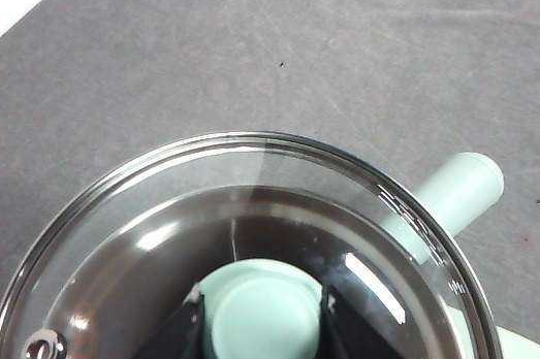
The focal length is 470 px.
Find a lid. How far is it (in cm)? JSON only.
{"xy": [263, 218], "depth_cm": 18.0}
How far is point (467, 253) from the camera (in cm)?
34.2
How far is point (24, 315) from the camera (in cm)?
15.5
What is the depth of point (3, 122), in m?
0.42
